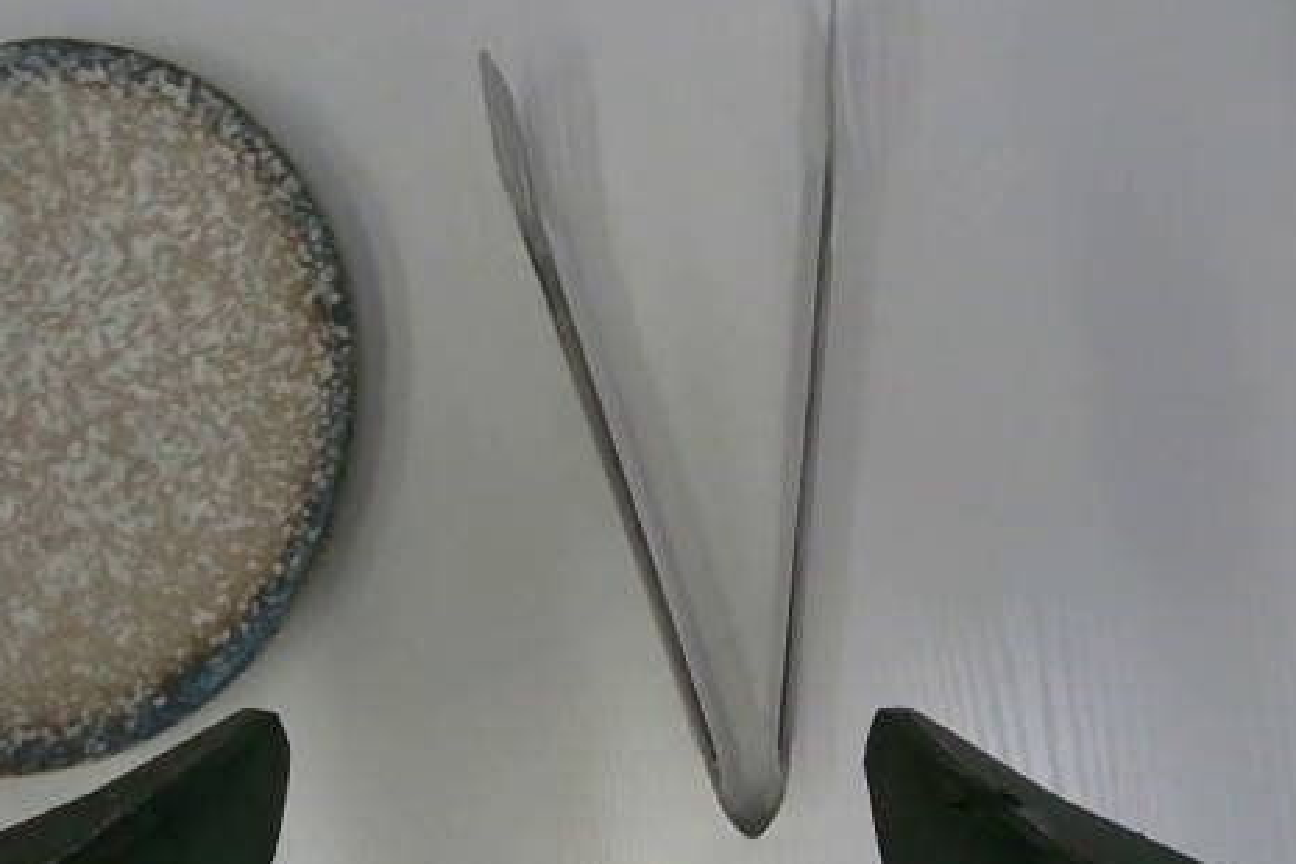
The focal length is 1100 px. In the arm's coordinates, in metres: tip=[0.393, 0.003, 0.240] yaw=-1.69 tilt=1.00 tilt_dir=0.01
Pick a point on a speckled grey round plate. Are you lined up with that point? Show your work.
Speckled grey round plate: at (34, 346)
Going straight down, the gripper lands at: (712, 716)
Gap right in the image ≈ -0.255 m
Gap up in the image ≈ 0.139 m
Image right, in the arm's axes = (cos(yaw), sin(yaw)) = (cos(-1.69), sin(-1.69)) = (-0.119, -0.993)
Image up, in the arm's axes = (-sin(yaw), cos(yaw)) = (0.993, -0.119)
Move = gap right * image right + gap up * image up = -0.255 * (-0.119, -0.993) + 0.139 * (0.993, -0.119) = (0.168, 0.237) m
New position = tip + move = (0.393, 0.003) + (0.168, 0.237) = (0.561, 0.240) m
Distance to move = sqrt(0.168^2 + 0.237^2) = 0.291 m
Lined up (within 0.02 m)? 0.291 >= 0.02, so no
